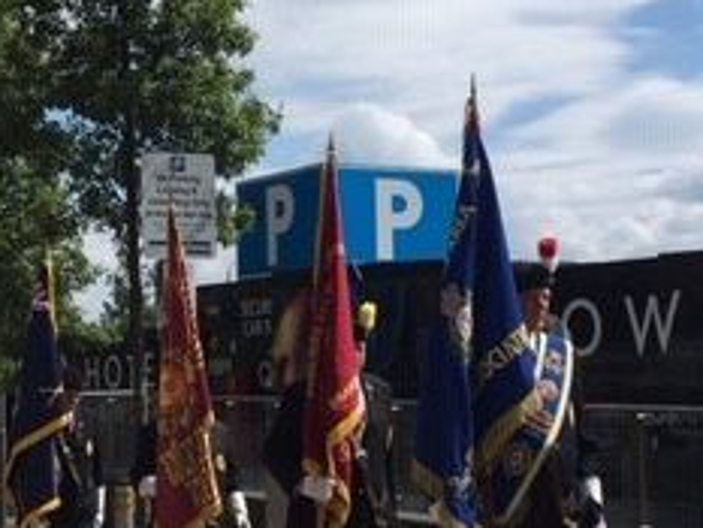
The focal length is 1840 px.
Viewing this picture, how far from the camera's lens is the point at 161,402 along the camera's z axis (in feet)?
34.4

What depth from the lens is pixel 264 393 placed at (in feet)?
76.8

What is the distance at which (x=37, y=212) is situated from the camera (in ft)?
63.3

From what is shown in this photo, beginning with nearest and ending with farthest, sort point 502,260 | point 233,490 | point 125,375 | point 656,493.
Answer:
point 502,260, point 233,490, point 656,493, point 125,375

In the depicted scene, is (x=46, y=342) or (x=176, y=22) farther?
(x=176, y=22)

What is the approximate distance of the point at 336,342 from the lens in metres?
8.73

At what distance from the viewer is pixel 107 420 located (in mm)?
23869

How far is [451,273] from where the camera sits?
7436 mm

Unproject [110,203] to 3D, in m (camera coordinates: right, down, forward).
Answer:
(-2.18, -0.55, 16.49)

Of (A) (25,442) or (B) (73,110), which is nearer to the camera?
(A) (25,442)

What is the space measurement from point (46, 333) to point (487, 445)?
544 centimetres

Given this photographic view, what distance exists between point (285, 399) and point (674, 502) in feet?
20.9

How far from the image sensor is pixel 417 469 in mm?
7328

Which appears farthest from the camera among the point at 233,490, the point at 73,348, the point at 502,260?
the point at 73,348

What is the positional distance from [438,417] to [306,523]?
1.86m

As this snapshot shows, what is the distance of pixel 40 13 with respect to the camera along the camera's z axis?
16252mm

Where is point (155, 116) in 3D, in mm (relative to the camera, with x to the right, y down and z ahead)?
(-1700, -1282, 15874)

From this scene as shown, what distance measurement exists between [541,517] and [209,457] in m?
3.40

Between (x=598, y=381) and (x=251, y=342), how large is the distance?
5.91 metres

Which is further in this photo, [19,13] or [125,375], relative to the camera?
[125,375]

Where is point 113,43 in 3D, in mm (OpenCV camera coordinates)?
(-2077, -1921, 15938)

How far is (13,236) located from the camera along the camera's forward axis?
19377 millimetres

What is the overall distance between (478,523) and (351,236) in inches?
816
